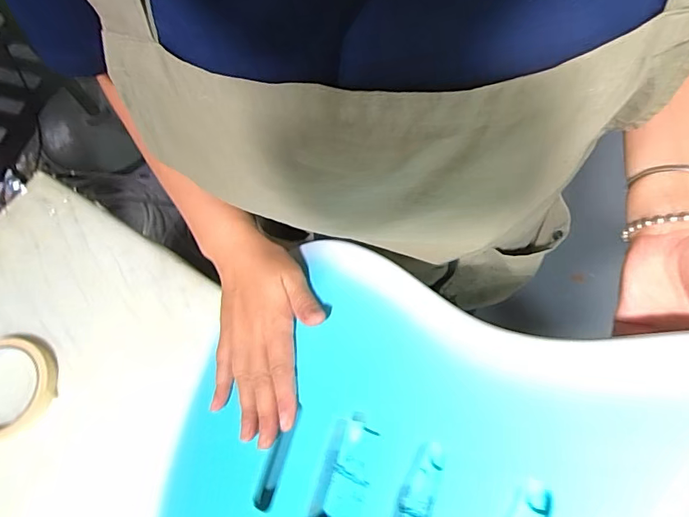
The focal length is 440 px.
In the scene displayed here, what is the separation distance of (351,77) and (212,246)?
0.24 m

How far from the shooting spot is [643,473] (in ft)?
0.71

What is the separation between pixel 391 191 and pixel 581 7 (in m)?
0.10

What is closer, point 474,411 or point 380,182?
point 380,182

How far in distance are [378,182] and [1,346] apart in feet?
1.48

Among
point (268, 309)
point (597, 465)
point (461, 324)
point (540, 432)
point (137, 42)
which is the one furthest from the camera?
point (268, 309)

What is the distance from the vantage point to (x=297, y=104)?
177 mm

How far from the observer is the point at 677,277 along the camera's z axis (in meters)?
0.24

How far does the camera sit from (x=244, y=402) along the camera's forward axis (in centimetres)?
34.1

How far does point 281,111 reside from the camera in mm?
181

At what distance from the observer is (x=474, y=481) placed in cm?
26.0

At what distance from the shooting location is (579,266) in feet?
4.09

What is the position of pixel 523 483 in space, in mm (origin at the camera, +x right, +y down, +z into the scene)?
(101, 127, 248)

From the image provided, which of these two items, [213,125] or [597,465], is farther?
[597,465]

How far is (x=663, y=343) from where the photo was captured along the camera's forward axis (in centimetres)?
22.7

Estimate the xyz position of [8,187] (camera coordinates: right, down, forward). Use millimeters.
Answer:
(-850, -181, 1152)

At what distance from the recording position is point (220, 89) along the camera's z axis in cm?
18.4

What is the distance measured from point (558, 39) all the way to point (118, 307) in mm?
460

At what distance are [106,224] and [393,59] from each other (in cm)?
44.5

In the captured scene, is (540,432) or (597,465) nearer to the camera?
(597,465)

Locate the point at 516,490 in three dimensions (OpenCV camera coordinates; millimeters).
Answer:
(97, 131, 248)

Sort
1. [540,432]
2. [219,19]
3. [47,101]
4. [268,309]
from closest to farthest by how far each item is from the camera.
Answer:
1. [219,19]
2. [540,432]
3. [268,309]
4. [47,101]

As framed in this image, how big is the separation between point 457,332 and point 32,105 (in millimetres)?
1450
